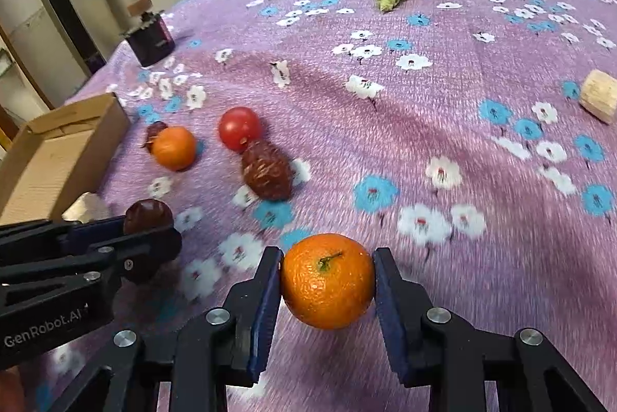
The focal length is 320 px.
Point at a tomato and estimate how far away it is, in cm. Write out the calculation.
Pixel: (240, 127)
Edges: (222, 141), (256, 114)
Span in pixels = √((256 − 222)² + (141 − 114)²) = 43 px
Actual span ≈ 2.8 cm
Depth = focal length × actual span ÷ span in pixels = 320 × 2.8 ÷ 43 = 20.8 cm
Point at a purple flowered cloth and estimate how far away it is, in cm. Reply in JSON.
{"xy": [433, 127], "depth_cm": 16.2}
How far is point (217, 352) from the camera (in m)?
0.066
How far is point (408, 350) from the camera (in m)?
0.067
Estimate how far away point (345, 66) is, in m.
0.248
